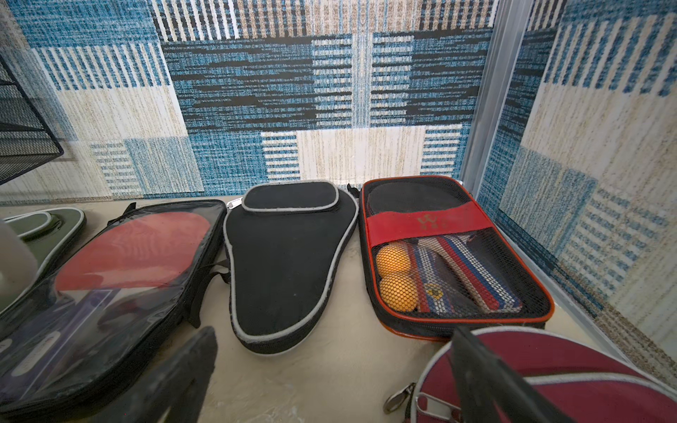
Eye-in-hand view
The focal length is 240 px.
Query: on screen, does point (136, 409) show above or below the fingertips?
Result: Below.
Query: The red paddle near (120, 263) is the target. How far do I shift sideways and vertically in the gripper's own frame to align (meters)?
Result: Left 0.26 meters / down 0.10 meters.
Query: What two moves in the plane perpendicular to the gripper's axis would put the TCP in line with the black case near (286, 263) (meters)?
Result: Left 0.06 meters / down 0.09 meters.
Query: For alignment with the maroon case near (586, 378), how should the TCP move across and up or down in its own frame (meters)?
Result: Right 0.17 meters / down 0.08 meters.
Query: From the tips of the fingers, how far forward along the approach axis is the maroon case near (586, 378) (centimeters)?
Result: 3 centimeters.
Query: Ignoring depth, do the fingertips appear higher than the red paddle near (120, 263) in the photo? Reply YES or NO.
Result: NO.
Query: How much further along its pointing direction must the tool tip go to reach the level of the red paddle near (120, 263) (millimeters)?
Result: 168 millimeters.
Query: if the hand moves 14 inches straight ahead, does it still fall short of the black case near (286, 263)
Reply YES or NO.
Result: NO.
